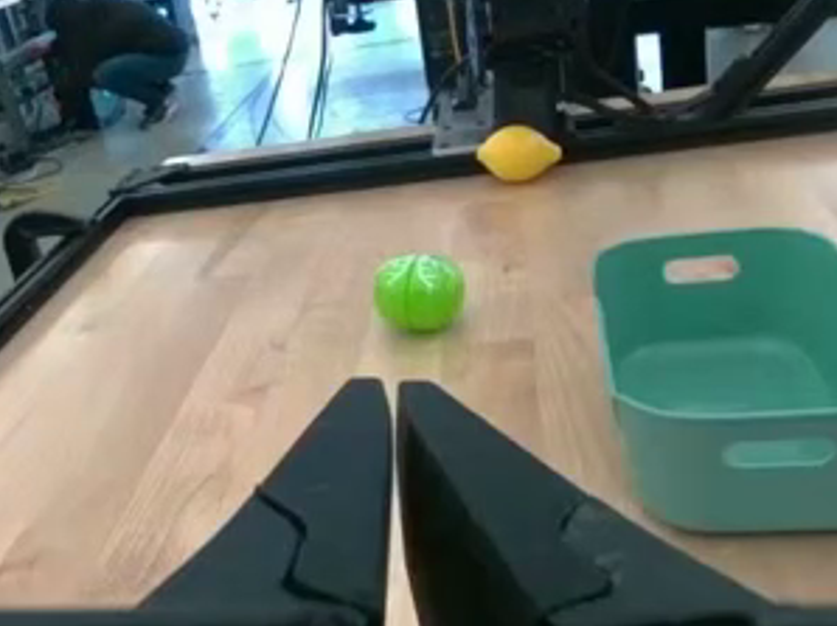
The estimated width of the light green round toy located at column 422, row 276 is 4.7 cm.
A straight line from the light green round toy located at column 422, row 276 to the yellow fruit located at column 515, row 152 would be 23.1 cm long.
